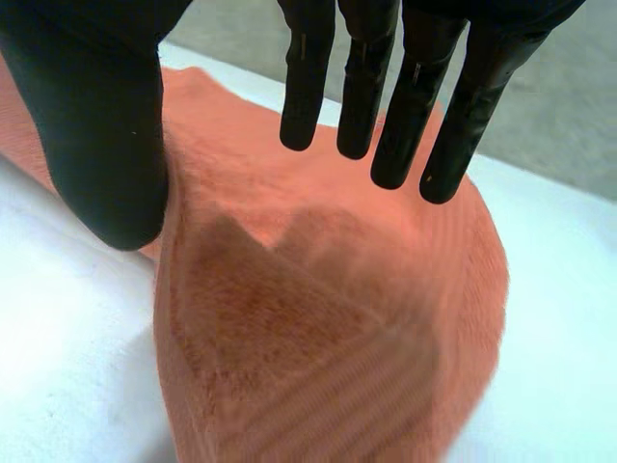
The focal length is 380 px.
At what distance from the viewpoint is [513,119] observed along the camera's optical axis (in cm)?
56.8

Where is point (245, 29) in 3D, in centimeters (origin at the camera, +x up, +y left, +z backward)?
(34.7, 10.4, -65.8)

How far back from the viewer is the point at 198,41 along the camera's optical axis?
2.292 ft

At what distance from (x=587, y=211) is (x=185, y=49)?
70.7cm

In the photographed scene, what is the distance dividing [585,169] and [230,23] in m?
0.620

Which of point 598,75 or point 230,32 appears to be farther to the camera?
point 230,32

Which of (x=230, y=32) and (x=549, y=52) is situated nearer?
(x=549, y=52)

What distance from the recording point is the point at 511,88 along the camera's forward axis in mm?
552

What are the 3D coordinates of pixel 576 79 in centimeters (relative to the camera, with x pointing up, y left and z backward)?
(20.6, -37.6, -52.1)

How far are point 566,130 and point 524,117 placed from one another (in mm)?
60

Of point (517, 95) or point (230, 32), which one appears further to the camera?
point (230, 32)

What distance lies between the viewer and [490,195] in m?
0.486

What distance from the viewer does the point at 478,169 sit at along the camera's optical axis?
54.5 centimetres

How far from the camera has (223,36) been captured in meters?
0.677

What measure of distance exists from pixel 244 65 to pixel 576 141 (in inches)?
21.67

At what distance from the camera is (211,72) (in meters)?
0.621

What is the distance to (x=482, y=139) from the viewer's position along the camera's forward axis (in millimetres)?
595

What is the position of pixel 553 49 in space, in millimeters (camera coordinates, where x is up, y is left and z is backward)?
(246, -342, -517)

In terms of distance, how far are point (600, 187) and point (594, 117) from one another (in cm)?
10.6

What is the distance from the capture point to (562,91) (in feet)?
1.744

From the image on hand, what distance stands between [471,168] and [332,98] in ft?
0.851
